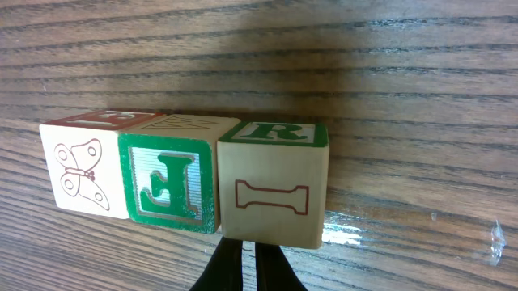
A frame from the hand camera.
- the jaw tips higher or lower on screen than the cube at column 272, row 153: lower
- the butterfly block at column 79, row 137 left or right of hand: left
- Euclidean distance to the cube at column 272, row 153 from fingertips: 42 mm
